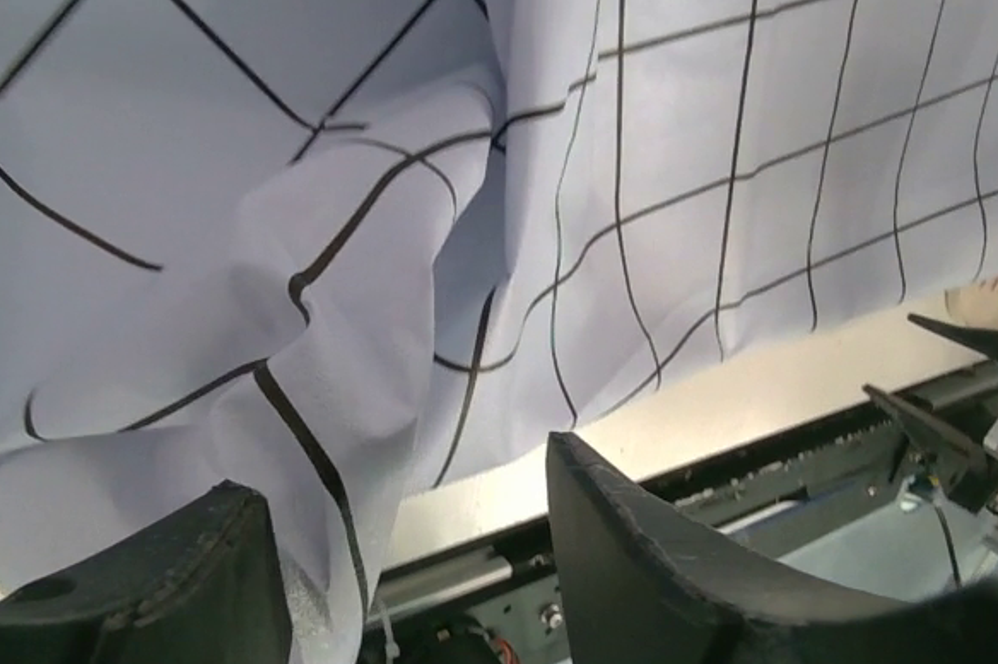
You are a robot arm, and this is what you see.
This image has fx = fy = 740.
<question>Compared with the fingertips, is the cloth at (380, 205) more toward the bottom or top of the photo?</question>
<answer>top</answer>
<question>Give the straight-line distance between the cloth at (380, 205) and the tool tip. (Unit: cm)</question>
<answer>9.0</answer>
